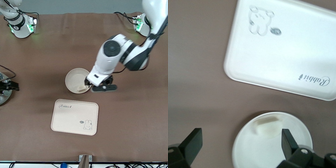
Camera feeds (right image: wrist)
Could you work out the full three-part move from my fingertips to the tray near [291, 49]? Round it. Right by 11 cm; up by 14 cm; forward by 19 cm
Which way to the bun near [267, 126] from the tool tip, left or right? Right
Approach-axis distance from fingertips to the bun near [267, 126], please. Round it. 17 cm
